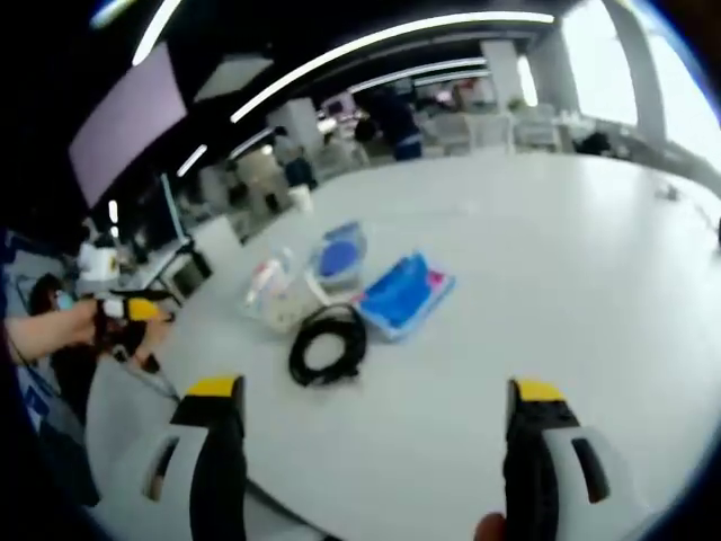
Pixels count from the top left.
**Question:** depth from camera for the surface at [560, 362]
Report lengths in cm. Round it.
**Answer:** 18 centimetres.

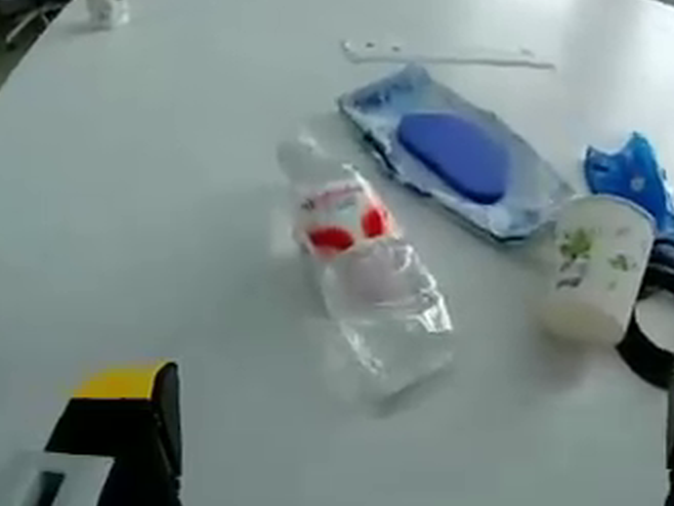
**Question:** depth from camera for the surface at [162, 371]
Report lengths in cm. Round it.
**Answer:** 11 centimetres.

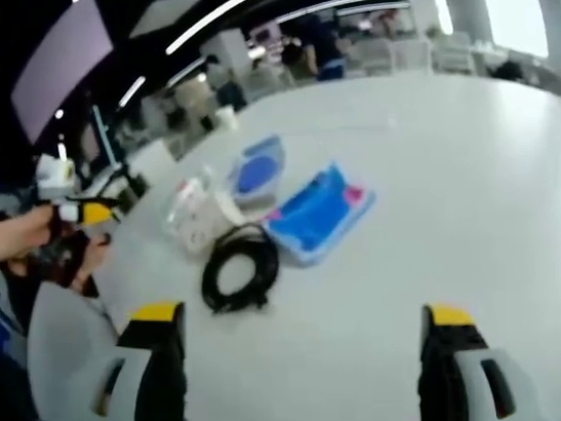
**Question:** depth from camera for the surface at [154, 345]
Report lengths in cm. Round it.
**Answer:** 7 centimetres.

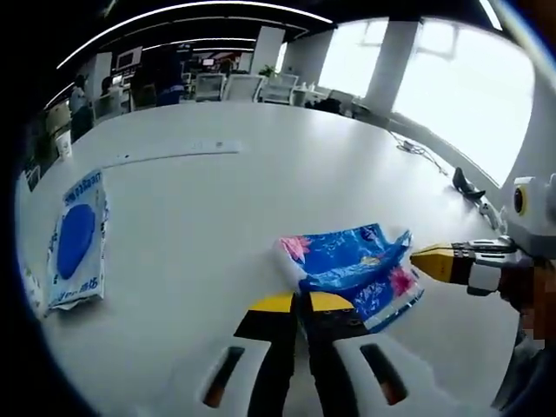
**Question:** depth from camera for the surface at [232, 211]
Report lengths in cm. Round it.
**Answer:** 19 centimetres.

